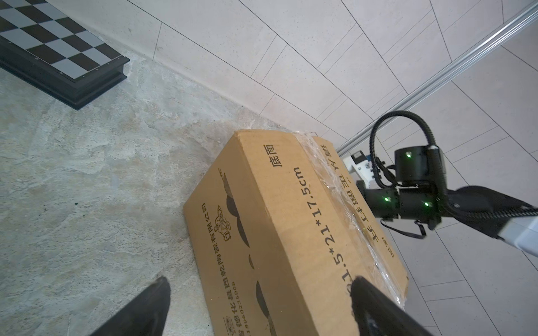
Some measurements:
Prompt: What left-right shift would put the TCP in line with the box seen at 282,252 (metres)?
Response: right: 0.020 metres

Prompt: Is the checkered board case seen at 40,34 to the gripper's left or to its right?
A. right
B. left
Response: B

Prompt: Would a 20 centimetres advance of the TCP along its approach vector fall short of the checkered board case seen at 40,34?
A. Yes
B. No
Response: A

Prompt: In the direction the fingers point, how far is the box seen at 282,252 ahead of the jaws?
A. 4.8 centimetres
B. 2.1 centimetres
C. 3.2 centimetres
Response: A

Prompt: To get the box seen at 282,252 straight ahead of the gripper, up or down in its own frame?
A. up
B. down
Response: B

